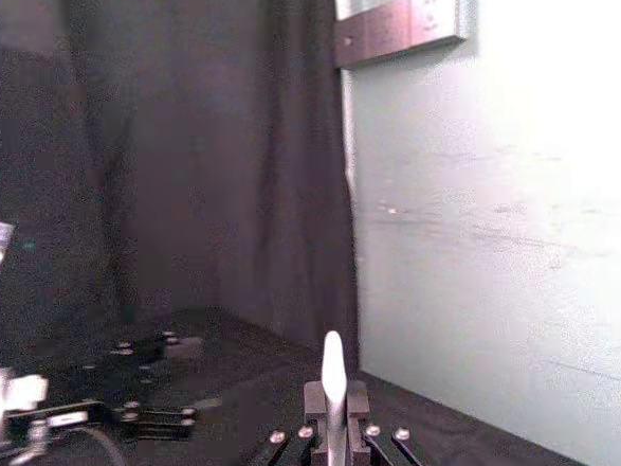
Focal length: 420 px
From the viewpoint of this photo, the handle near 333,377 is 14.8 centimeters away.
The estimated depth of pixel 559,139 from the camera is 62.3 centimeters.
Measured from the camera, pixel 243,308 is 89.8 centimeters away.
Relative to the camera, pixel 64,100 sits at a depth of 66.4 centimeters.
